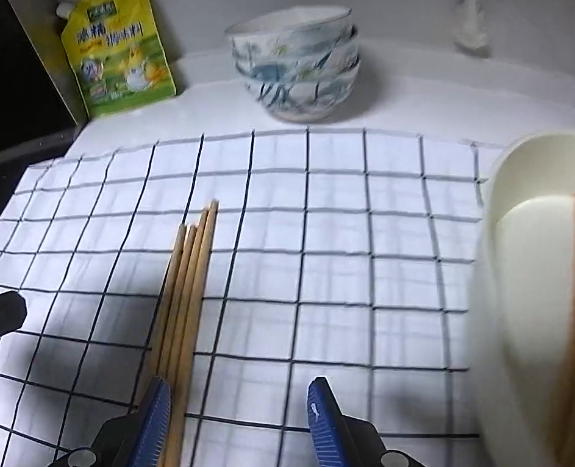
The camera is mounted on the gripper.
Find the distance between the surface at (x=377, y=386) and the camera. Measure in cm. roughly 19.0 cm
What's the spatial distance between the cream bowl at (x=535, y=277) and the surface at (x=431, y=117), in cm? roughly 21.1 cm
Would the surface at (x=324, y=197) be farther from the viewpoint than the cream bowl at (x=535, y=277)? yes
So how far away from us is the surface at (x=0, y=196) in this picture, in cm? roughly 36.3 cm
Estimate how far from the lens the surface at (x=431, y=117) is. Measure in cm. roughly 35.5 cm
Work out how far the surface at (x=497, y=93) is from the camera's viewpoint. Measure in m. roughly 0.390 m
